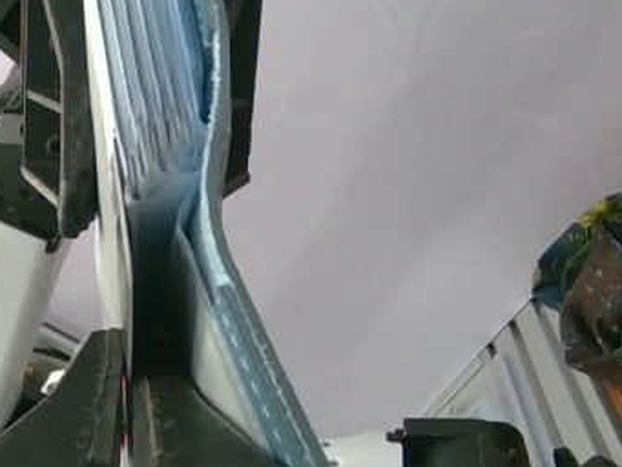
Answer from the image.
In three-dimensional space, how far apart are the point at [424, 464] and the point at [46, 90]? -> 315 millimetres
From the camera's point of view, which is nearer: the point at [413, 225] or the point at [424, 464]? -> the point at [424, 464]
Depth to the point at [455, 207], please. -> 720 millimetres
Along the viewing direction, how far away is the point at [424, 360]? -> 791 millimetres
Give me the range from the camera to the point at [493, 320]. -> 770 millimetres
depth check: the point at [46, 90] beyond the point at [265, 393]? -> yep
